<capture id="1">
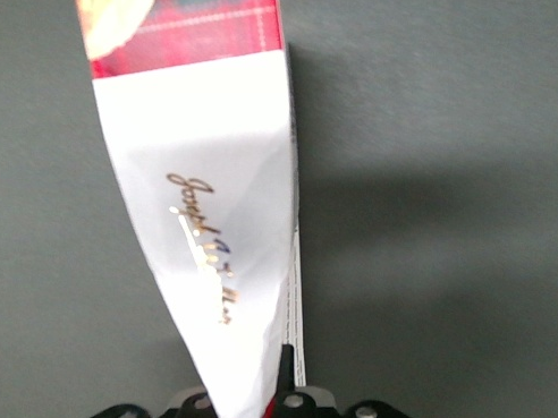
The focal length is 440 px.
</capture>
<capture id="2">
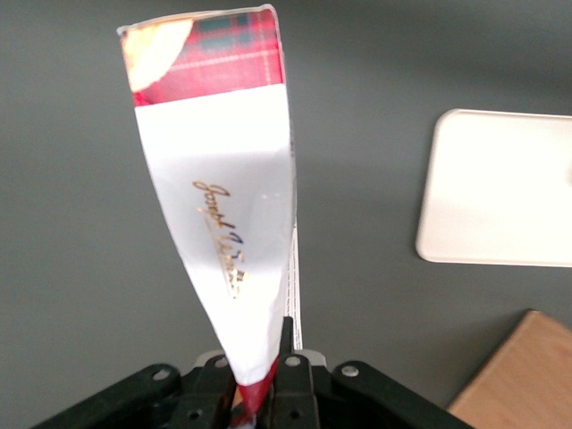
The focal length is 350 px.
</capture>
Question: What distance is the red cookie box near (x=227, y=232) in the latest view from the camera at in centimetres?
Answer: about 9.8 centimetres

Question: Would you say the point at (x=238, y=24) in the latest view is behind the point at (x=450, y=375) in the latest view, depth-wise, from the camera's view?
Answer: no

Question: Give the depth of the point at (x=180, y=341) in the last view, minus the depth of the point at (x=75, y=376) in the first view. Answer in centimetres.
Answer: 45.9 centimetres

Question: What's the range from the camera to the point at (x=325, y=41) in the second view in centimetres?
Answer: about 52.9 centimetres

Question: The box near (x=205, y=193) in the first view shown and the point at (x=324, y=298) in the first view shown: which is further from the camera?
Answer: the point at (x=324, y=298) in the first view shown

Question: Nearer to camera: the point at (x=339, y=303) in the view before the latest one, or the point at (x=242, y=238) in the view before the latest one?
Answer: the point at (x=242, y=238) in the view before the latest one

